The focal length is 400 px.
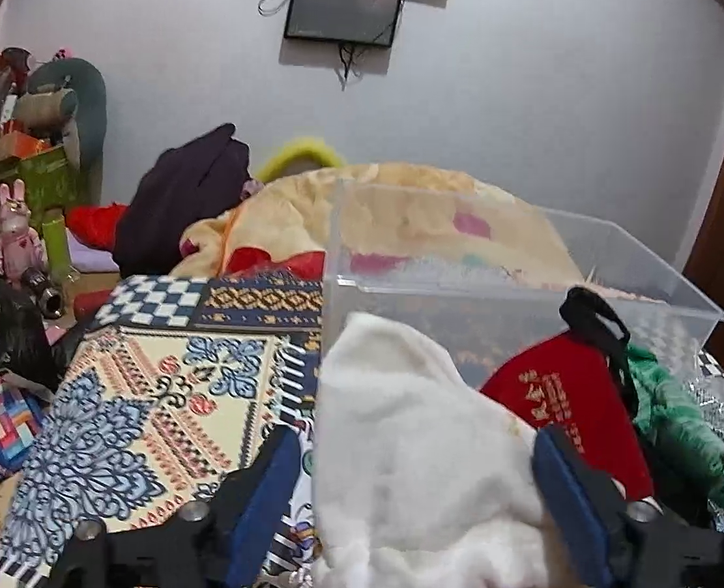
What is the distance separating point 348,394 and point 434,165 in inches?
62.28

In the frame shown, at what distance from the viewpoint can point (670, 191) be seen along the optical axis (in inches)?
65.14

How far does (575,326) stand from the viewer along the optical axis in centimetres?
14.4

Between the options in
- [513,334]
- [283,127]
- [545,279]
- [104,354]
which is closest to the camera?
[513,334]

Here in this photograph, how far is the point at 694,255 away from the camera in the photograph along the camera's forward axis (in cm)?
172.8

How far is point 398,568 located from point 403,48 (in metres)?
1.604

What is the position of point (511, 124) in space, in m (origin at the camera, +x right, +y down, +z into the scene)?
(0.600, -0.726, 1.491)

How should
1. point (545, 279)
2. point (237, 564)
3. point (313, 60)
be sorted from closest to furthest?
point (237, 564), point (545, 279), point (313, 60)

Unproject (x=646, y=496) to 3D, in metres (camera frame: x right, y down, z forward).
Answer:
(0.092, 0.066, 0.094)

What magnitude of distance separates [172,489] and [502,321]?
0.169m

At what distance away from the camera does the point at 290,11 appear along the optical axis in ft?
3.819

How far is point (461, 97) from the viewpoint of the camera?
4.691 ft

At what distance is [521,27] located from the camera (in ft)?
4.179

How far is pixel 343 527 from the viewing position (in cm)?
9.9

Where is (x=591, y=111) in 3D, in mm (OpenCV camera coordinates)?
(988, -852, 1454)

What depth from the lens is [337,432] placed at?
116 mm

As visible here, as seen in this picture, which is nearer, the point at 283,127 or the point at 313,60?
the point at 313,60

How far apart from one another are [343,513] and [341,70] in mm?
1554

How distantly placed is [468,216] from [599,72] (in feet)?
5.557

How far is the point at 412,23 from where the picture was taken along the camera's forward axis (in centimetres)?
127.3

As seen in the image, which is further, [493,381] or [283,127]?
[283,127]

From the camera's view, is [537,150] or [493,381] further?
[537,150]

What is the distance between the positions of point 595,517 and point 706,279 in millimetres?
2419
